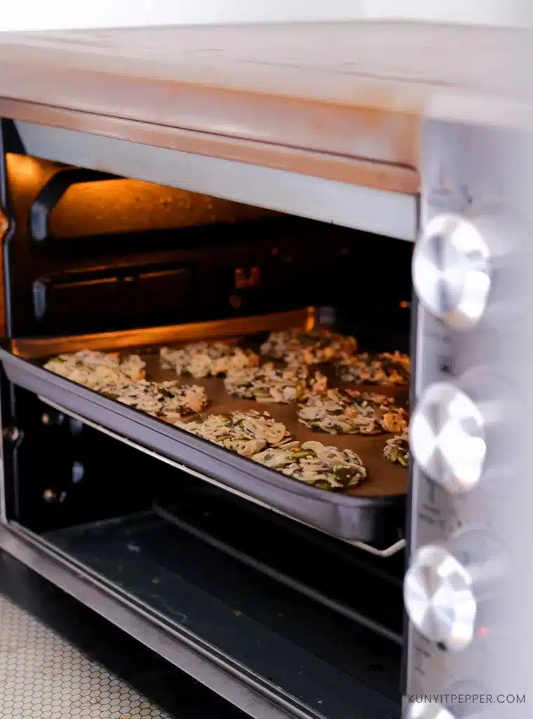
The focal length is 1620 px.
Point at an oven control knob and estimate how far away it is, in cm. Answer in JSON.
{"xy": [453, 588], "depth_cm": 65.0}
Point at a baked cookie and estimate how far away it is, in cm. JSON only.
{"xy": [238, 430], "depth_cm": 90.6}
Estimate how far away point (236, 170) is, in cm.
76.3
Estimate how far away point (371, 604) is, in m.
0.89
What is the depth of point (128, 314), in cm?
104.1
